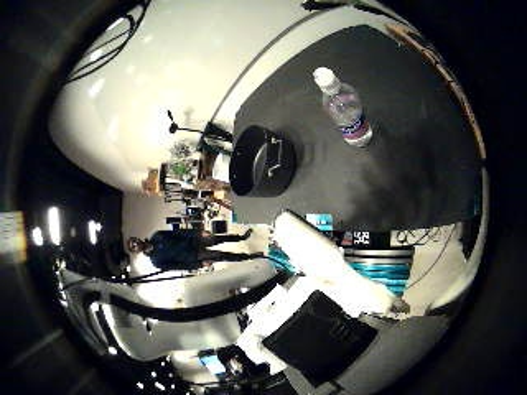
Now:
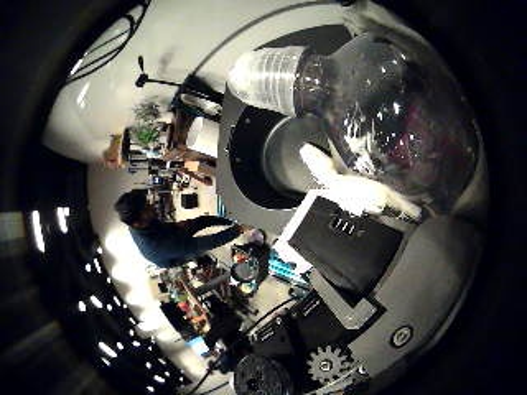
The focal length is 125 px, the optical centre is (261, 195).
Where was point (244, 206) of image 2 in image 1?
[249, 210]
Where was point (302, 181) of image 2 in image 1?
hidden
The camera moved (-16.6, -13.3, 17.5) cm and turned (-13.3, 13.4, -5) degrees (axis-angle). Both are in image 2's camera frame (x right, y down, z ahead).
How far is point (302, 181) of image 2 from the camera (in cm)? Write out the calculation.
Match in image 1: hidden, so can't triangulate
Estimated depth ≈ 28.8 cm
